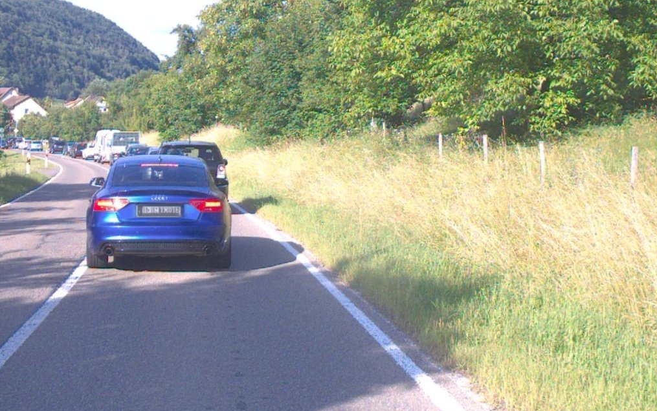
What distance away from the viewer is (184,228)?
12.2 meters

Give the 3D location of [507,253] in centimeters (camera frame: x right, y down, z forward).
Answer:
(205, 51, 1223)

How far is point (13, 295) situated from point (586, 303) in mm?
5646

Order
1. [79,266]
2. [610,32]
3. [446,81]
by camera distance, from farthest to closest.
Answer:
[446,81], [610,32], [79,266]

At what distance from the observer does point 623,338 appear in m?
8.12

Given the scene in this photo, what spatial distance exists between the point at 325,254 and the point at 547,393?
818 cm

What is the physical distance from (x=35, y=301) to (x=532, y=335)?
496 centimetres

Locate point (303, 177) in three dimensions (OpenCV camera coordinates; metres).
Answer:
(-0.73, -0.77, 30.43)

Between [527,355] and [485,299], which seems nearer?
[527,355]

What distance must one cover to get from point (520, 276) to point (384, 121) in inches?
1161

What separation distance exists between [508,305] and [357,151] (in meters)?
25.3

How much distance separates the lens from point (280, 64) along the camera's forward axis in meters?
50.5

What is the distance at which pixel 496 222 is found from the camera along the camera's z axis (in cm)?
1316

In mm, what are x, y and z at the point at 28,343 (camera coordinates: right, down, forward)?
(-2344, 1029, 8093)

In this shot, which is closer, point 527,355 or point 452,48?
point 527,355

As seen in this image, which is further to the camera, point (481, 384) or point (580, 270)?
point (580, 270)

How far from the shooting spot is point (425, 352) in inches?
321

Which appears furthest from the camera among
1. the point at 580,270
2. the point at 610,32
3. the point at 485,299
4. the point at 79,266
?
the point at 610,32

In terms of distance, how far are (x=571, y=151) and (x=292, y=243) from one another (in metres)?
6.44

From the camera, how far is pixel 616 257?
9.59 m

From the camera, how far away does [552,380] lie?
6798 millimetres

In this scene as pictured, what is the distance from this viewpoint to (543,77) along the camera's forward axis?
24443 mm

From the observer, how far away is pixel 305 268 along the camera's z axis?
529 inches
